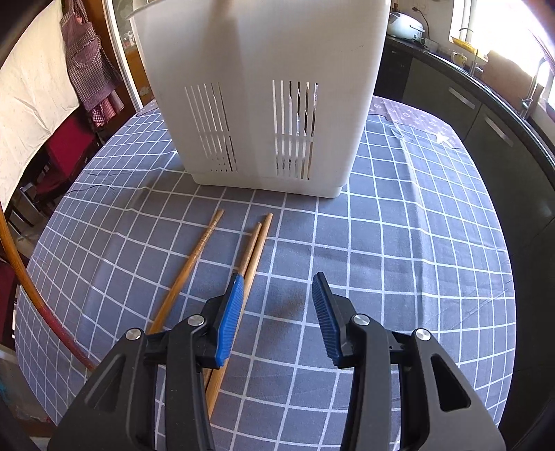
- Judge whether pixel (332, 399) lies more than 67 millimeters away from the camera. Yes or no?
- Yes.
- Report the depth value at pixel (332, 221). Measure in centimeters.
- Roughly 15.6 centimeters.
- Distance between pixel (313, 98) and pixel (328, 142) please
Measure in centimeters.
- Roughly 3.1 centimeters.
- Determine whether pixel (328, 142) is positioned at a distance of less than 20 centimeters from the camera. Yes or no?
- Yes.
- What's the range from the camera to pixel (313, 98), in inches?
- Roughly 3.7 inches.
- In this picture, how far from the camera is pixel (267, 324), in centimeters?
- Roughly 12.0 centimeters.
